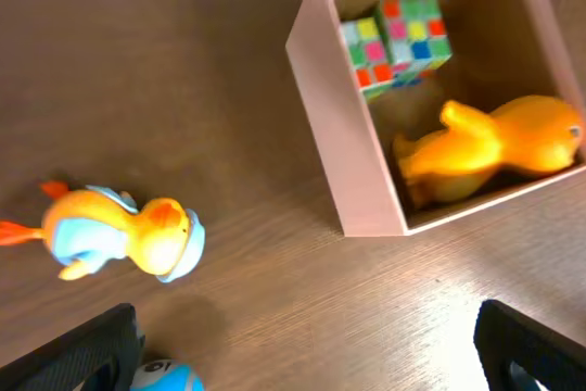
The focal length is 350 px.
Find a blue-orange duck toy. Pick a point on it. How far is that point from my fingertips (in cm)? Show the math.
Where the fingertips would meet: at (308, 321), depth: about 9.5 cm
Blue-orange duck toy: at (97, 231), depth: about 22.3 cm
Forward = object depth - fingertip depth = 22.3 - 9.5 = 12.8 cm
Right of the fingertips: about -13.6 cm
Down from the fingertips: about -1.1 cm
Distance = sqrt(forward^2 + right^2 + down^2) = sqrt(12.8^2 + (-13.6)^2 + (-1.1)^2) = 18.7 cm
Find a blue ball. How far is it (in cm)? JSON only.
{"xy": [172, 373], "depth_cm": 23.3}
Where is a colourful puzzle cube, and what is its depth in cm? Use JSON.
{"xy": [412, 28], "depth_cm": 29.6}
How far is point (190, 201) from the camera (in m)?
0.289
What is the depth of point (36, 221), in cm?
25.7
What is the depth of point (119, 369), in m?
0.086
